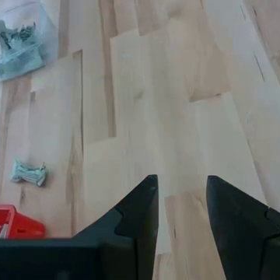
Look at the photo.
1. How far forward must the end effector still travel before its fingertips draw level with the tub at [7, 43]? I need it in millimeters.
312 mm
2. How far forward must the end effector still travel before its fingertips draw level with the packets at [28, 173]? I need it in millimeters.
164 mm
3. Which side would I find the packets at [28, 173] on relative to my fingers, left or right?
left
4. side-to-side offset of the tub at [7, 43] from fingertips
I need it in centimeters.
left by 24.4 cm
